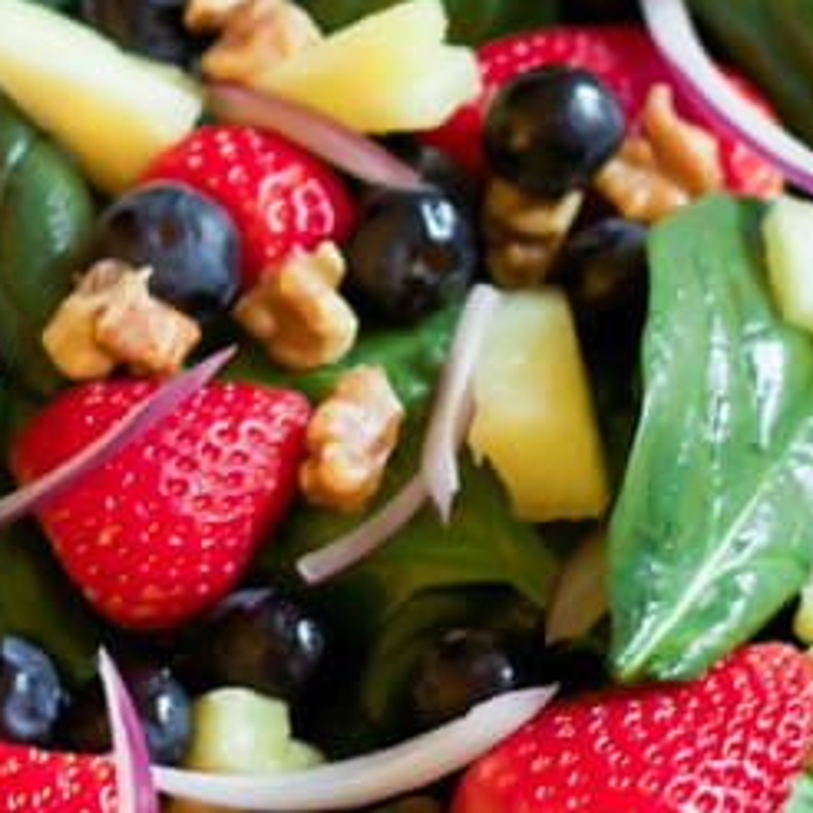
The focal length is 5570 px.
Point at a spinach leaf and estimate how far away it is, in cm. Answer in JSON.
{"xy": [728, 447], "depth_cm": 53.2}
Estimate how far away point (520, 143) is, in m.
0.552
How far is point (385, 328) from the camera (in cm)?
55.2
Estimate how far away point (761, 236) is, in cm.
54.7
